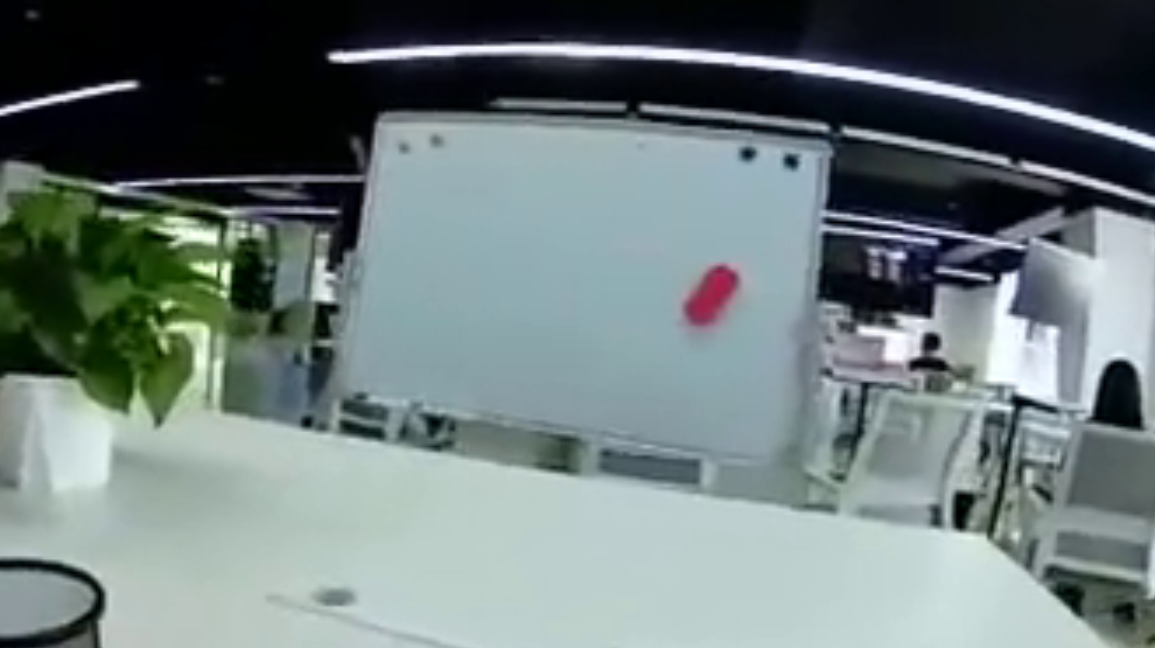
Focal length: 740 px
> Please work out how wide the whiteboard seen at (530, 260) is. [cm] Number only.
59.3
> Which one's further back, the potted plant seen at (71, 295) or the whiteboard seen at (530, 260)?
whiteboard
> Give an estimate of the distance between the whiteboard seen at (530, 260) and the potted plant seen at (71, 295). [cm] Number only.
88.7
